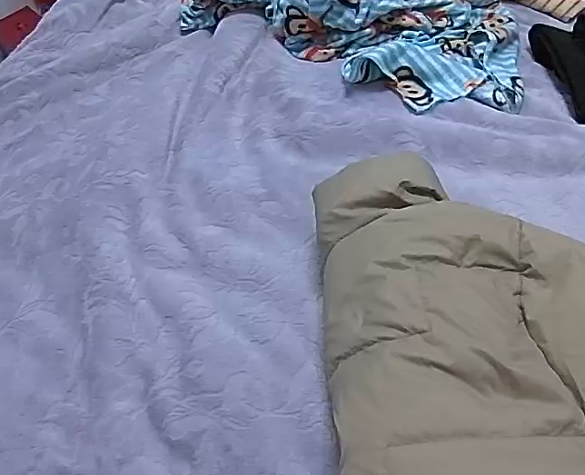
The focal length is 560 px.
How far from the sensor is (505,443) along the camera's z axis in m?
0.276

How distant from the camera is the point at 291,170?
588 mm

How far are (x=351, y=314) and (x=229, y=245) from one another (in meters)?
0.187

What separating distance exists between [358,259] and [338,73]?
385 millimetres

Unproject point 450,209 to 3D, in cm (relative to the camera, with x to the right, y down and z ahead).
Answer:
(11.0, -2.2, 38.0)

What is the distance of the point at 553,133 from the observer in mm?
597

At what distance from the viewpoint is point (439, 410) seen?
0.963 ft

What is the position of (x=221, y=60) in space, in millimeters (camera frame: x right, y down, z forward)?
(-94, -241, 724)

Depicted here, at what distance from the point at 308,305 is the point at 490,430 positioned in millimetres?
214

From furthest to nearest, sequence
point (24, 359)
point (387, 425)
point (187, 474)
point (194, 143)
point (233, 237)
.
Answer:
point (194, 143) → point (233, 237) → point (24, 359) → point (187, 474) → point (387, 425)

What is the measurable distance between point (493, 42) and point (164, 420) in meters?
0.611

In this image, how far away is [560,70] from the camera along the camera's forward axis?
0.671 meters

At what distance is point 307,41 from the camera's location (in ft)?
2.488

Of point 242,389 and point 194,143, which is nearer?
point 242,389

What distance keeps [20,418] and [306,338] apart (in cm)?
25.1

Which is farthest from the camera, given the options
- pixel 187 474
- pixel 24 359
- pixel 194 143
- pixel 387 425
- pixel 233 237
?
pixel 194 143

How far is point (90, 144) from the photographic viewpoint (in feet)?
2.038

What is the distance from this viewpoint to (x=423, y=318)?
1.081 feet

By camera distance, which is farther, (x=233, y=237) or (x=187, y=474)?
(x=233, y=237)

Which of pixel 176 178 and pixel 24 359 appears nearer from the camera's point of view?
pixel 24 359

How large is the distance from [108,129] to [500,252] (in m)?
0.479

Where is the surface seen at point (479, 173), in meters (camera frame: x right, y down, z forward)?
(0.197, -0.073, 0.570)

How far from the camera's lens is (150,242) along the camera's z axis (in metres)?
0.521
